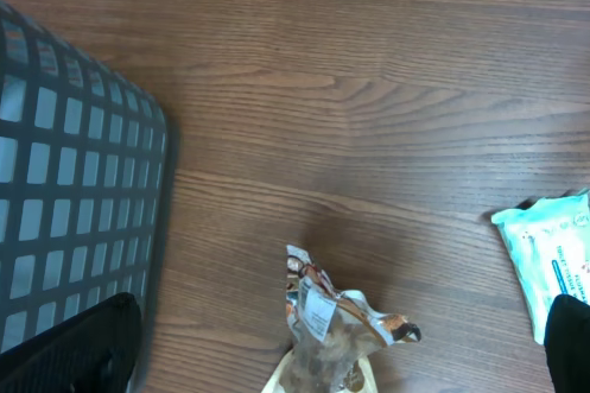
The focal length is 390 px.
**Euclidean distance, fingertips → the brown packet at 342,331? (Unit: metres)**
Around 0.231 metres to the brown packet at 342,331.

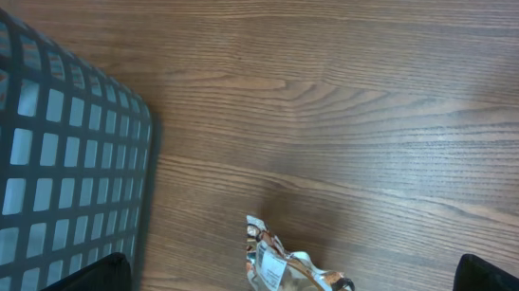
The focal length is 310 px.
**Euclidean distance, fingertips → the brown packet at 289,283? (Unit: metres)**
Around 0.226 metres to the brown packet at 289,283.

